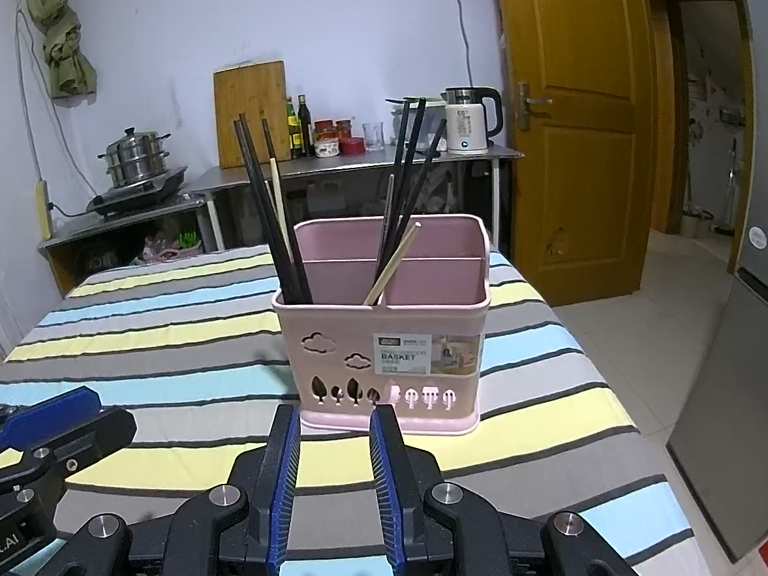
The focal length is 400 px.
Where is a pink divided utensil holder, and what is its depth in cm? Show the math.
Pixel: (412, 351)
Endpoints: (280, 324), (483, 324)
Size in the image = 483 - 280 = 203 px
True size ~ 13.7 cm
Distance = focal length * true size / size in the image = 400 * 13.7 / 203 = 27.0 cm
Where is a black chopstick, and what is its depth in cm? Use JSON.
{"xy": [270, 227], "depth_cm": 28.2}
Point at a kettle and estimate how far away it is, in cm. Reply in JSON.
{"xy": [466, 112], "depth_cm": 115.8}
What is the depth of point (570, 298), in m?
1.647
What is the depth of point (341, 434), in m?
0.307
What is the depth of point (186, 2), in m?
1.272
